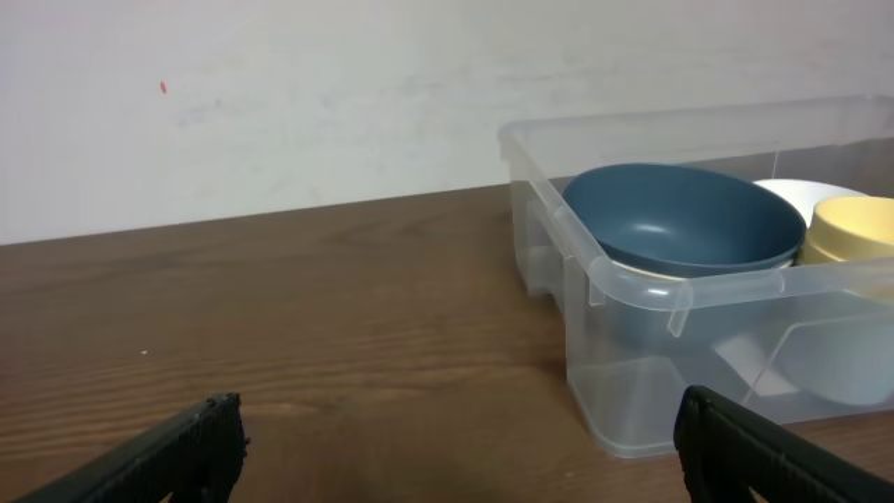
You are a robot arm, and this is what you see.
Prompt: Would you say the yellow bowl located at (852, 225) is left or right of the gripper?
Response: Right, that's it.

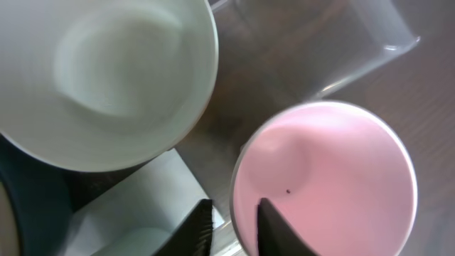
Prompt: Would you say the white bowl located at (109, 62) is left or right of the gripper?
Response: Left, that's it.

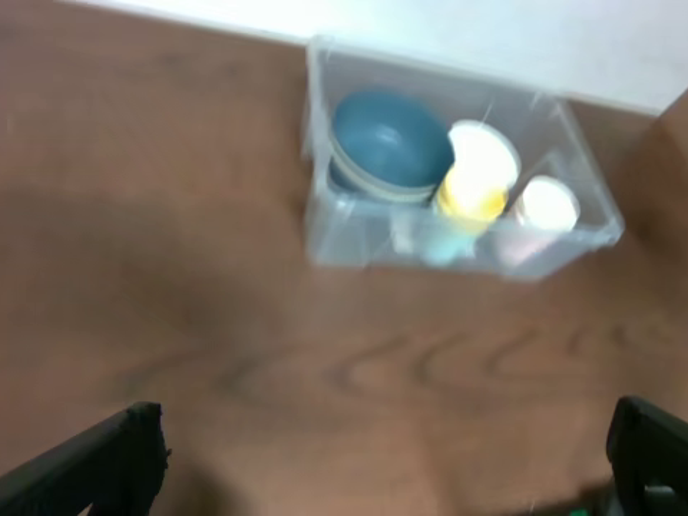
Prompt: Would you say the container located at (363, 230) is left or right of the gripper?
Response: Left, that's it.

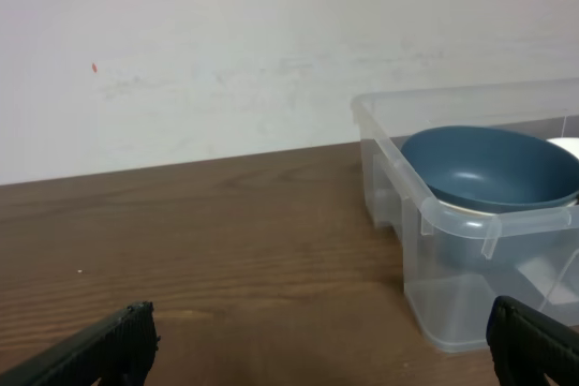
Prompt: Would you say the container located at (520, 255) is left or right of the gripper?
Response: Right, that's it.

